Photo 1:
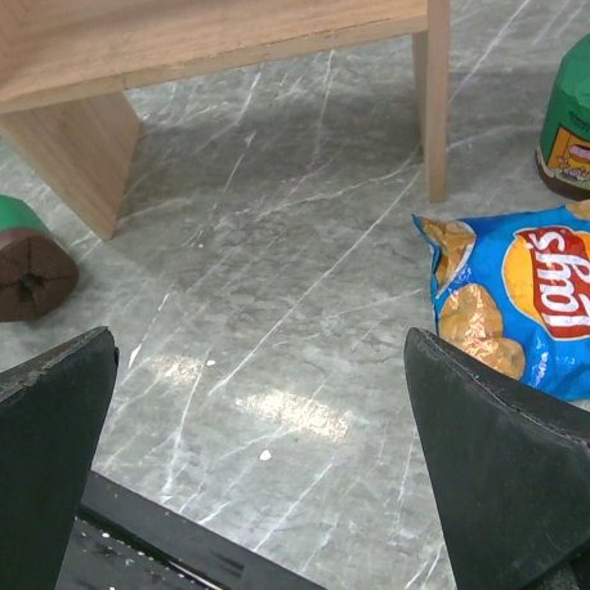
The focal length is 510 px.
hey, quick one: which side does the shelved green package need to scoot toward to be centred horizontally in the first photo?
right
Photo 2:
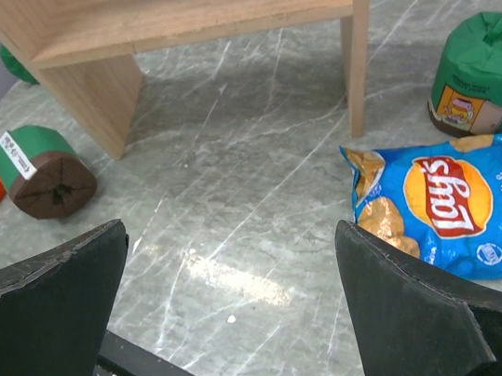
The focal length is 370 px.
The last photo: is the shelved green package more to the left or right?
right
